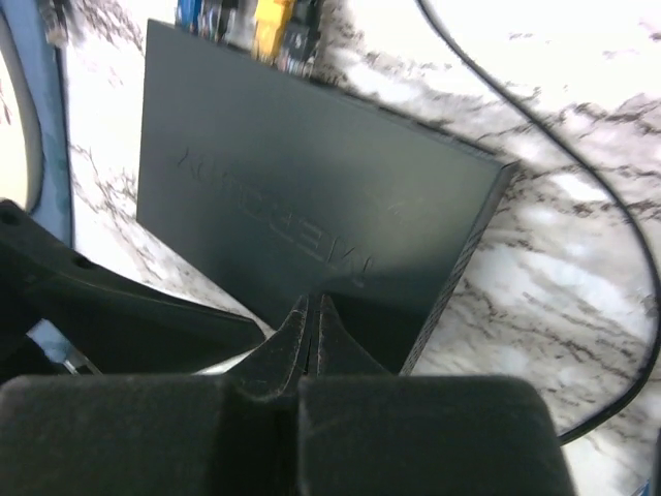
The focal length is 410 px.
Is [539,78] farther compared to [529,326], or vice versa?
[529,326]

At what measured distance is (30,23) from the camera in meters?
0.257

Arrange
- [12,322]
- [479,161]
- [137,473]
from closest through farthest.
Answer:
[137,473] < [479,161] < [12,322]

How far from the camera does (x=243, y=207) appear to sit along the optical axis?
0.538 ft

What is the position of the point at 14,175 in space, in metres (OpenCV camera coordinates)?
(-0.262, -0.062, 0.330)

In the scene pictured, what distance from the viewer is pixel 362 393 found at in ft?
0.106

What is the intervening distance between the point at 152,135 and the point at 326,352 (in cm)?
14.9

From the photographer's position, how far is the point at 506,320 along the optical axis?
0.140 m

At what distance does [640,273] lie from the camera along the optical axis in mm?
114

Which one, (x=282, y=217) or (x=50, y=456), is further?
(x=282, y=217)

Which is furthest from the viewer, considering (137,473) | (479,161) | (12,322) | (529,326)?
(12,322)

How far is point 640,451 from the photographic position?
0.414 ft

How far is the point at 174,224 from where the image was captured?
0.196 metres

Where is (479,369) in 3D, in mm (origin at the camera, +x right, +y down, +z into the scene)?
(55, 44, 151)

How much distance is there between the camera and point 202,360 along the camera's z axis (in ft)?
0.564

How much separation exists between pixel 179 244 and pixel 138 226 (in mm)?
85

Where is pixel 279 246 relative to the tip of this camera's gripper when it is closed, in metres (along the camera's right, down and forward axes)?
(-0.015, -0.021, 0.009)

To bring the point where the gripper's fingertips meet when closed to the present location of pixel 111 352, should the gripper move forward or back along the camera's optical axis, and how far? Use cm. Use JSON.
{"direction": "forward", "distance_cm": 1.9}

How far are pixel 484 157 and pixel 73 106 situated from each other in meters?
0.283

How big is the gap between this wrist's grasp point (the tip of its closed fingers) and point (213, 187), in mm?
68

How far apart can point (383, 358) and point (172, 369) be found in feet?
0.304

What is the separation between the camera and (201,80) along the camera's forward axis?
6.23 inches

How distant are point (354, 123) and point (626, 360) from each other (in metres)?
0.110

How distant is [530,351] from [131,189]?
24.1cm

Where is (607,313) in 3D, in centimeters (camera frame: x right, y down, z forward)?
(8.3, 1.9, 12.1)

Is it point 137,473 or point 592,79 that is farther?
point 592,79

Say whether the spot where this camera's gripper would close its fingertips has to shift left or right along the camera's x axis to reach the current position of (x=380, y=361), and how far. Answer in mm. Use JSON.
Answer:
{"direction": "right", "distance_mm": 23}
